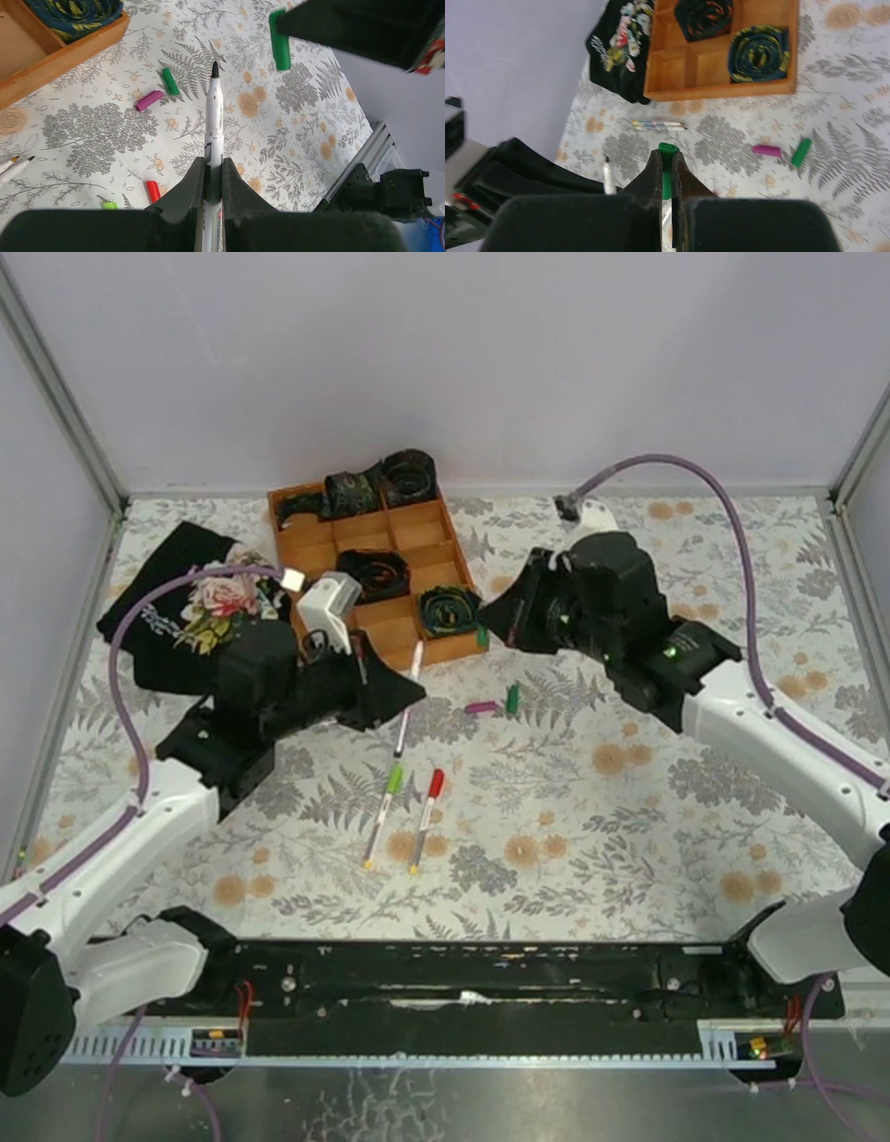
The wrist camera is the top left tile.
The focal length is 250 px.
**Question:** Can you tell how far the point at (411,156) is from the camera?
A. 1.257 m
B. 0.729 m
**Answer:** B

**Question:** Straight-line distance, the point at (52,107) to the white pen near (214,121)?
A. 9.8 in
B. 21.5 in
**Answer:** A

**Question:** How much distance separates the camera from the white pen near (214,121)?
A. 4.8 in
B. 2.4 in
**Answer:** A

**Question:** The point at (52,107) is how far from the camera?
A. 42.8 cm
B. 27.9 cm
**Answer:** B

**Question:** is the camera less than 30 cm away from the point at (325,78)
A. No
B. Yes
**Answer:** A

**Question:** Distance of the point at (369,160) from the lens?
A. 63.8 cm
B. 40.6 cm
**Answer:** A

